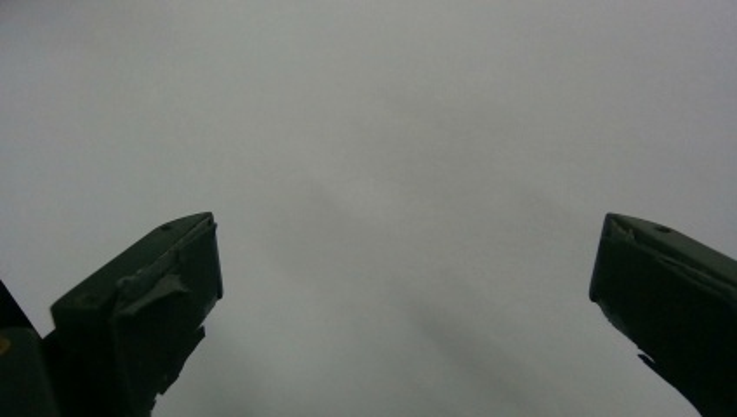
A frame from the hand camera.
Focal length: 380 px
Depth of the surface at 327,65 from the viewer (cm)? 23.0
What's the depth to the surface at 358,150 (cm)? 20.0
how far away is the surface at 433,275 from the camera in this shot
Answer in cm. 16.8
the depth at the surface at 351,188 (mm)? 190
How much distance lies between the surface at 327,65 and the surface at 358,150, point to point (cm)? 6.7
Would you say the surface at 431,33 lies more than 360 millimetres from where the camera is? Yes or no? no
